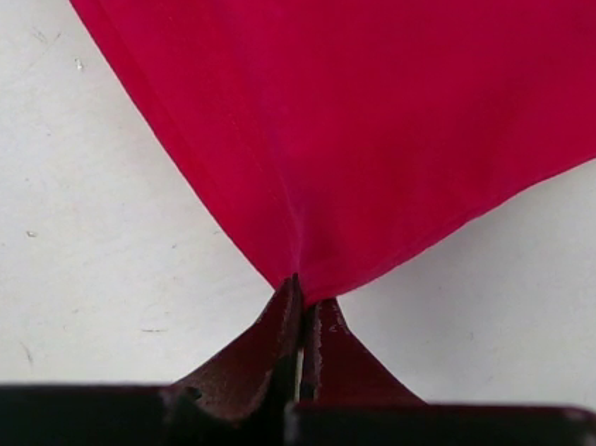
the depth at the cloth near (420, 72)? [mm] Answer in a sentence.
The cloth near (420, 72) sits about 175mm away.
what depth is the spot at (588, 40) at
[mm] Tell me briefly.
Roughly 168mm from the viewpoint.
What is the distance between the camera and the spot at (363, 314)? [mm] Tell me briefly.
About 206mm.
